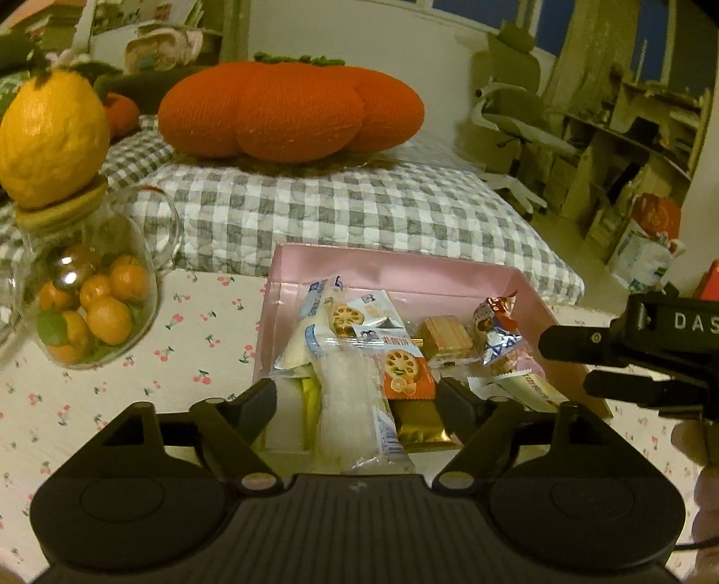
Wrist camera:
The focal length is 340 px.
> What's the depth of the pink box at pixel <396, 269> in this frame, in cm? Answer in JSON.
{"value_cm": 32.3}
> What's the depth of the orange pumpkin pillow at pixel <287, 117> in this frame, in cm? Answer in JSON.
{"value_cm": 28.3}
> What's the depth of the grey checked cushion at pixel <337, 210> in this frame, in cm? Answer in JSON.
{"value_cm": 33.2}
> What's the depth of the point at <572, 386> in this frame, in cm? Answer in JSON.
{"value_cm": 23.6}
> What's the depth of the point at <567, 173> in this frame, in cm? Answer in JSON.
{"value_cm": 180.0}
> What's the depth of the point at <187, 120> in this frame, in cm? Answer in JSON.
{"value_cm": 28.1}
